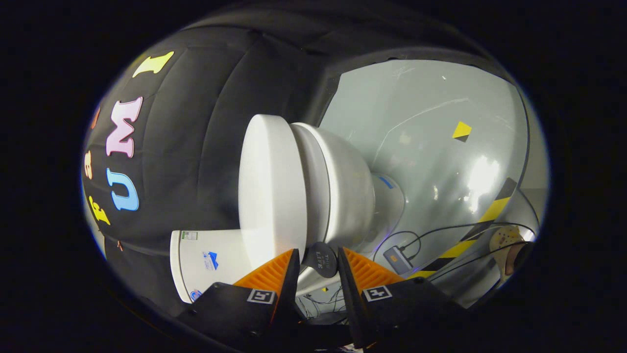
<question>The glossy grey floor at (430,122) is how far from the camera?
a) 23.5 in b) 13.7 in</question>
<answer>b</answer>
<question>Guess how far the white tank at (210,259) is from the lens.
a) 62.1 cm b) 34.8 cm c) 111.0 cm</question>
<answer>b</answer>
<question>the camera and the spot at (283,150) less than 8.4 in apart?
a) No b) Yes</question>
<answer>b</answer>
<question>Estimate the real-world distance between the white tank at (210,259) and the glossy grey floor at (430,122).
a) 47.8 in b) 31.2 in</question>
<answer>b</answer>
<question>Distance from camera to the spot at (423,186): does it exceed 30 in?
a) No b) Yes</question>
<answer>a</answer>
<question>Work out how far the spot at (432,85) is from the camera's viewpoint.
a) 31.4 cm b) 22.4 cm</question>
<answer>a</answer>
